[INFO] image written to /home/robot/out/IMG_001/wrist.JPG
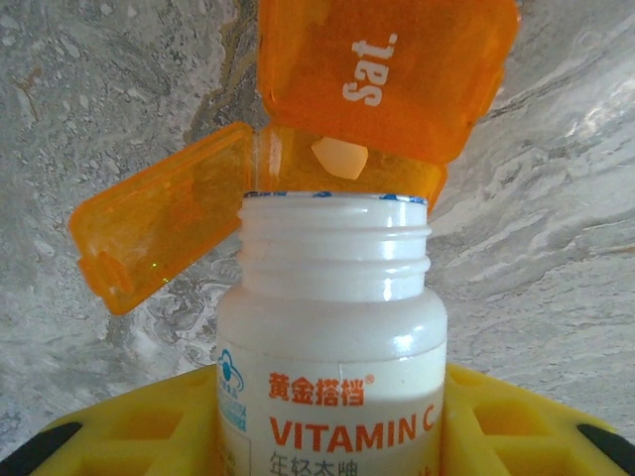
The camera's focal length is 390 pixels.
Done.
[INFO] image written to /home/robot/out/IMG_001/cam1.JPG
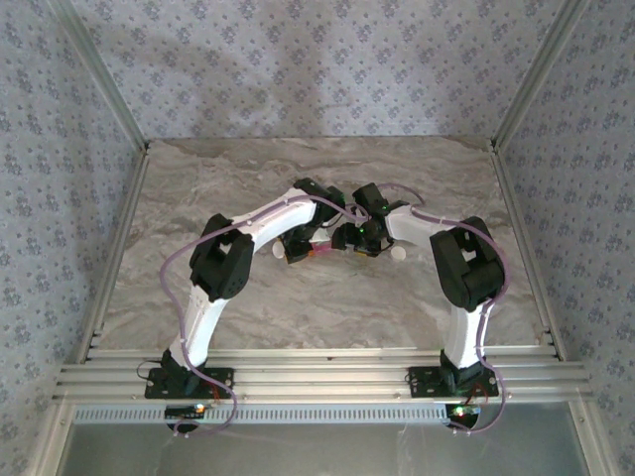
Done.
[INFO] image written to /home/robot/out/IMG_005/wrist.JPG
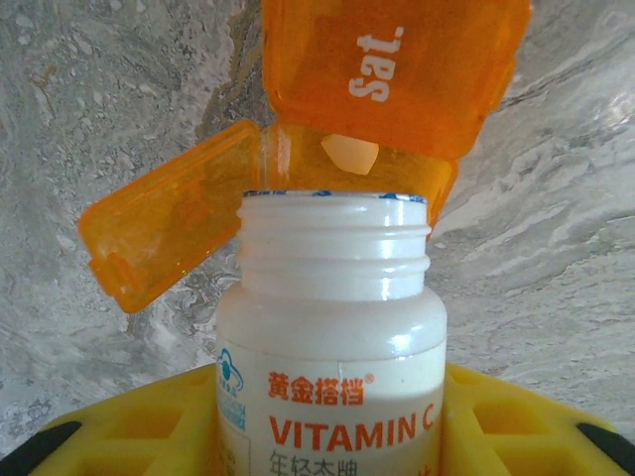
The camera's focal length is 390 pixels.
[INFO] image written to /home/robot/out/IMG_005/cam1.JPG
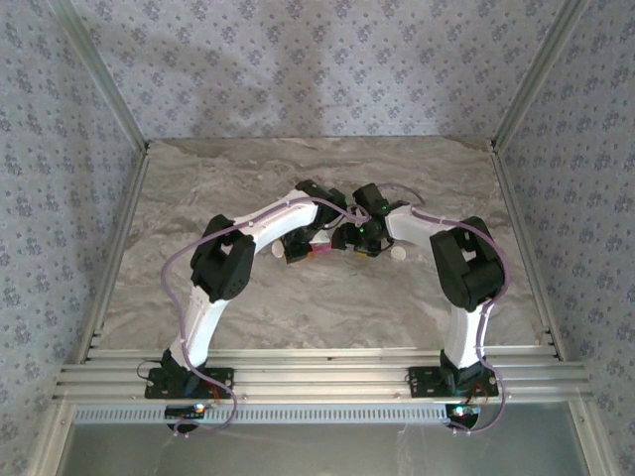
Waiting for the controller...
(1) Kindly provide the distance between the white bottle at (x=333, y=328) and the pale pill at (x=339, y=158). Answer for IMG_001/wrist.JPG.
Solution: 3.4 centimeters
